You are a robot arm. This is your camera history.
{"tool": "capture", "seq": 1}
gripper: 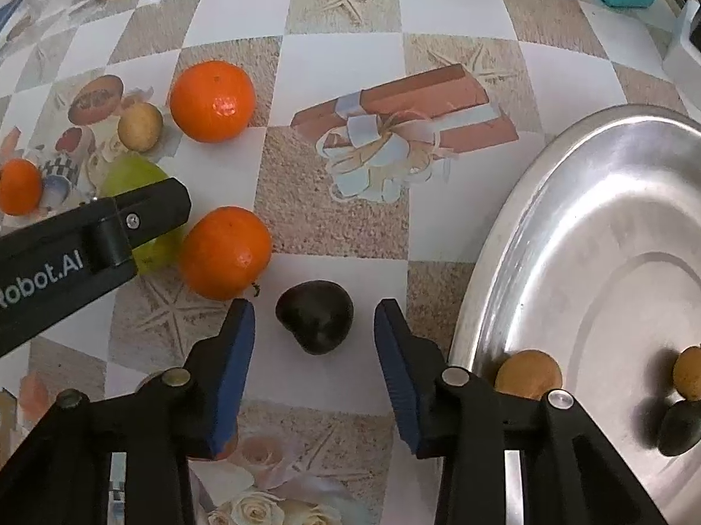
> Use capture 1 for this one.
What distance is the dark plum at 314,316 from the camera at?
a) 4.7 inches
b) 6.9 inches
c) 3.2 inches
a
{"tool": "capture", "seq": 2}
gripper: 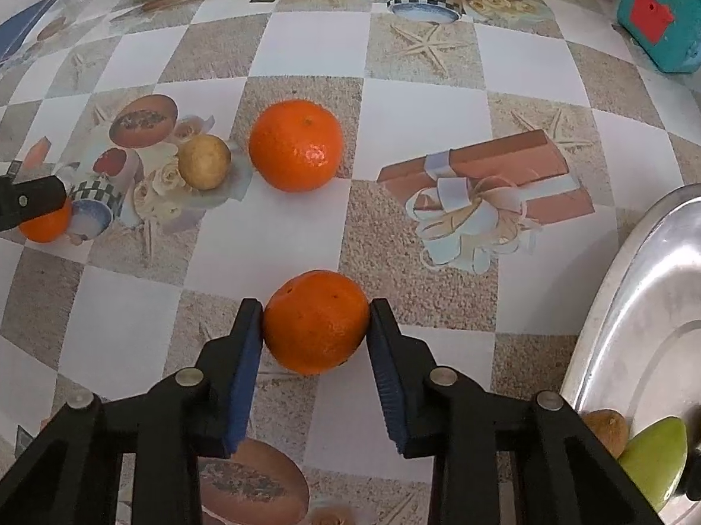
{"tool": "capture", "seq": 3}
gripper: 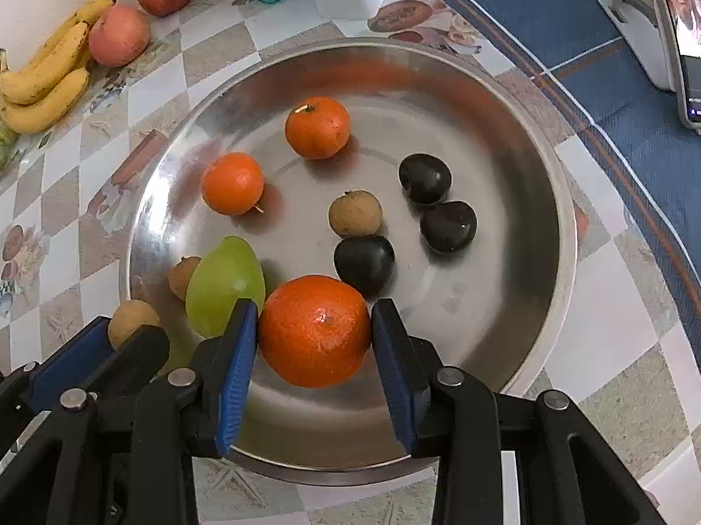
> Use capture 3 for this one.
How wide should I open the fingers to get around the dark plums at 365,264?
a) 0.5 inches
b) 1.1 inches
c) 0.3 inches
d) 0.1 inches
b
